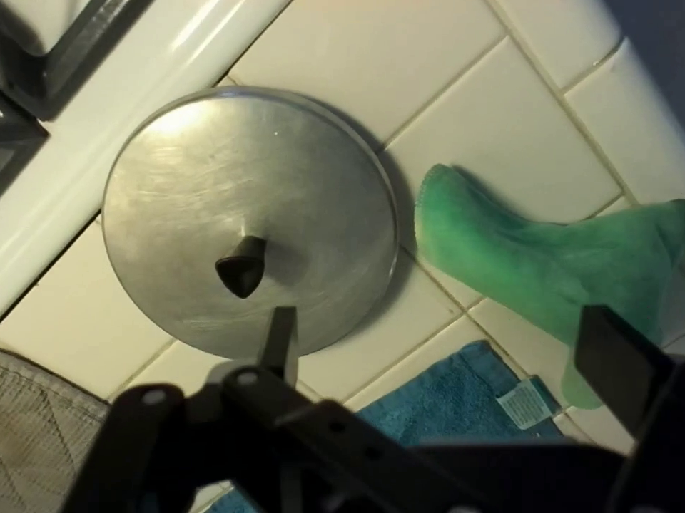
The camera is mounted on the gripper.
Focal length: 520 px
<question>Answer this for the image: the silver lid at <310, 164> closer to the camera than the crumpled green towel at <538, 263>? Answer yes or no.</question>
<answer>no</answer>
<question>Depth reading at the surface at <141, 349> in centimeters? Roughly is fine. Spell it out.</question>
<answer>thirty-four centimetres</answer>
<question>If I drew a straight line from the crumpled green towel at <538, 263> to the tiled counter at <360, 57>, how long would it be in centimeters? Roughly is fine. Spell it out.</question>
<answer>thirteen centimetres</answer>
